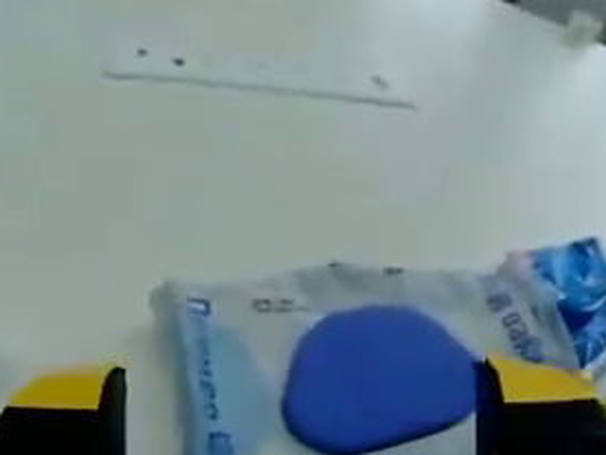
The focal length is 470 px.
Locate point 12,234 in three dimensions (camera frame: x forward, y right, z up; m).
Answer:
(0.214, -0.154, -0.008)

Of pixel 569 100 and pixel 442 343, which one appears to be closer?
pixel 442 343

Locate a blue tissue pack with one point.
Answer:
(580, 286)

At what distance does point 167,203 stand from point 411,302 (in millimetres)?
150

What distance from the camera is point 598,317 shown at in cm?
29.6

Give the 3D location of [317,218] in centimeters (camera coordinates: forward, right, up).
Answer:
(29.4, 0.9, 0.5)

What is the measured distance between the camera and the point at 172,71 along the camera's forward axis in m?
0.357

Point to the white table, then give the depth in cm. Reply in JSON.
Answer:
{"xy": [196, 159], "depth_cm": 29.7}

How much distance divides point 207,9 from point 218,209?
29.4 cm

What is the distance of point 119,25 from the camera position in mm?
386

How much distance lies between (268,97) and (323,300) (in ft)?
0.657

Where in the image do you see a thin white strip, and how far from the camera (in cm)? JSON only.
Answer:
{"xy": [262, 71], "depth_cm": 39.7}

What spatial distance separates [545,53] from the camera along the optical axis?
79.5 centimetres

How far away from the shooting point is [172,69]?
35.8 centimetres

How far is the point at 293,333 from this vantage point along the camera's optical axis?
8.61 inches

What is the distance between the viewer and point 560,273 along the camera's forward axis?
0.319 metres

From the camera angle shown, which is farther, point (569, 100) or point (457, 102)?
point (569, 100)

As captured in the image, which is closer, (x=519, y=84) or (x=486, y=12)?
(x=519, y=84)

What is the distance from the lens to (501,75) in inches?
23.51

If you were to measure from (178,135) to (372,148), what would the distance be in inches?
6.01
